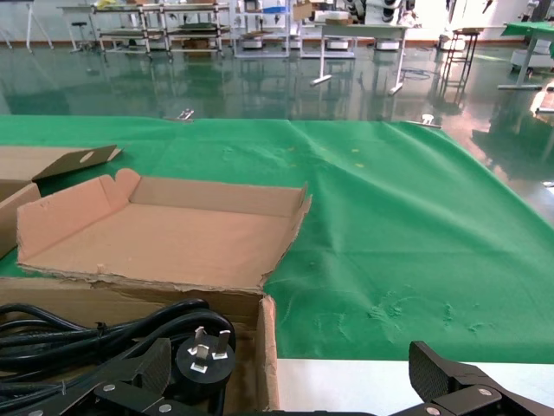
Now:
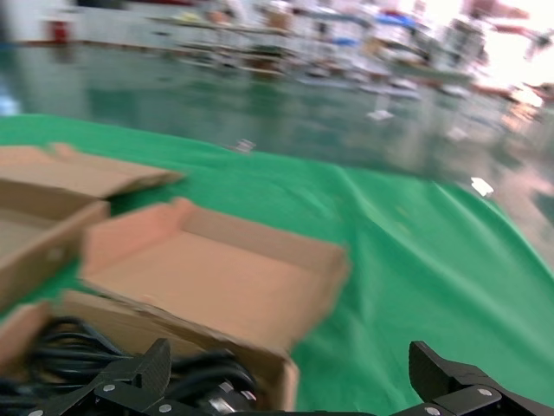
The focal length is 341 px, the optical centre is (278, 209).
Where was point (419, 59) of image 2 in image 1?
[351, 17]
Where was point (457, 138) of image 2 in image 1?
[397, 91]
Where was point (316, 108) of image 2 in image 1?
[257, 82]
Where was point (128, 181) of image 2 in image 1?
[59, 157]
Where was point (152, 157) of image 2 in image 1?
[87, 138]
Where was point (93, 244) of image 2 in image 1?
[27, 224]
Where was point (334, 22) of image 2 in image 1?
out of view
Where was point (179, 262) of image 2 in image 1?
[133, 230]
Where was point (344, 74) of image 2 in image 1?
[279, 43]
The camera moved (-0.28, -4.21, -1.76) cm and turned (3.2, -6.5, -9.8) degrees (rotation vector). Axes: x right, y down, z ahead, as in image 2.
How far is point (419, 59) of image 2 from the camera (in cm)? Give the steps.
Match in image 1: (351, 17)
Lens distortion: small
Corrected for the turn = (351, 17) rotated by (-3.2, 6.5, 9.8) degrees = (420, 53)
Parallax in y = 53 - 59 = -6 px, too small to triangulate
Depth by eye ≈ 277.9 cm
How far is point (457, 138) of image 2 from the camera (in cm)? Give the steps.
Match in image 1: (397, 91)
Lens distortion: small
Corrected for the turn = (397, 91) rotated by (-3.2, 6.5, 9.8) degrees = (458, 132)
Parallax in y = 132 - 138 = -6 px, too small to triangulate
Depth by eye ≈ 330.4 cm
